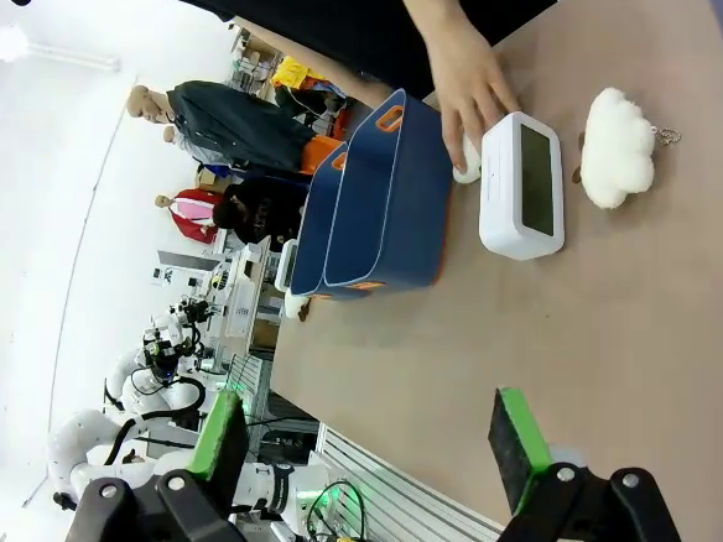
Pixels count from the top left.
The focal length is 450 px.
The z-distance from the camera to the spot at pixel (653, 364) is 11.1in.
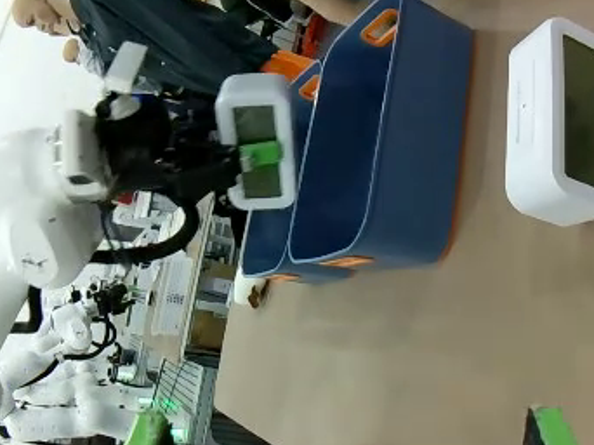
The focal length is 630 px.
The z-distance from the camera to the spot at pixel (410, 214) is 21.9in.
